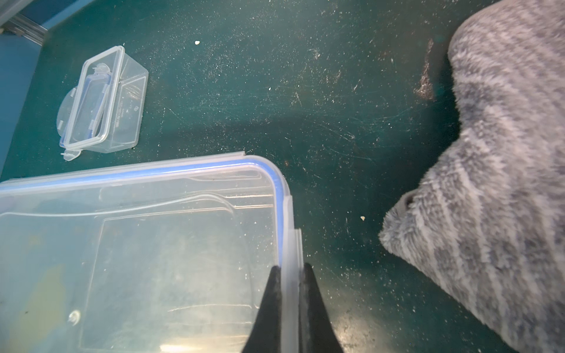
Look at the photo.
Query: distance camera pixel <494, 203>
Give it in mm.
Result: Approximately 100mm.
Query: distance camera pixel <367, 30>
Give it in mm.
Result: Approximately 198mm.
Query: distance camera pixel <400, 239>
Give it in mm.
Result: Approximately 124mm.
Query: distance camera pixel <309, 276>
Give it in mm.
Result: Approximately 83mm.
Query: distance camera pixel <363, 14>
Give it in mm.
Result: Approximately 204mm.
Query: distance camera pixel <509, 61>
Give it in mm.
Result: Approximately 114mm.
